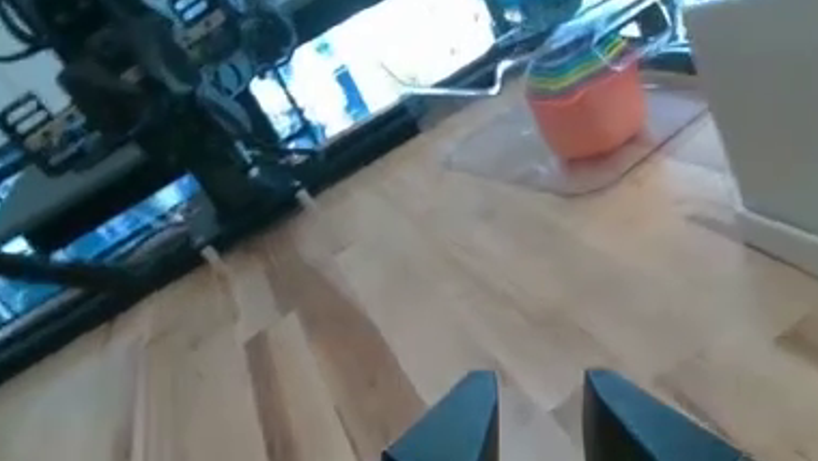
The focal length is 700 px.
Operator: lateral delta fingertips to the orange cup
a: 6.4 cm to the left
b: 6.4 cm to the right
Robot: b
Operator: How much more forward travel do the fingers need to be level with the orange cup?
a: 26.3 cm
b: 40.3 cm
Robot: b
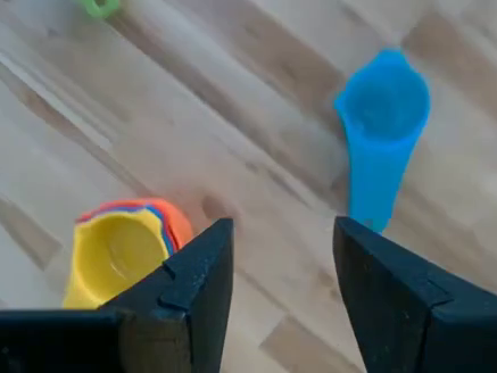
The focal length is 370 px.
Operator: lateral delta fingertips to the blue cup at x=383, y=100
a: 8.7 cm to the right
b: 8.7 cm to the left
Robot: a
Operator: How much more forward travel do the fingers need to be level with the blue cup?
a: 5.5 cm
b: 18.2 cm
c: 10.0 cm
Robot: b
